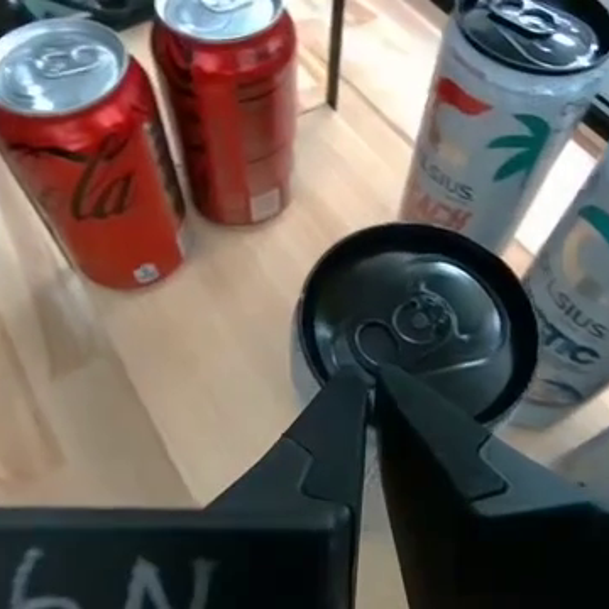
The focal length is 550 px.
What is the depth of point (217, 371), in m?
0.28
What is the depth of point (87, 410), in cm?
31.3
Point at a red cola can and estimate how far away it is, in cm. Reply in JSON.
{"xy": [76, 124], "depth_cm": 20.0}
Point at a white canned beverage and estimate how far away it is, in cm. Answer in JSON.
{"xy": [526, 49], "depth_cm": 17.6}
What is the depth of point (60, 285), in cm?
35.3
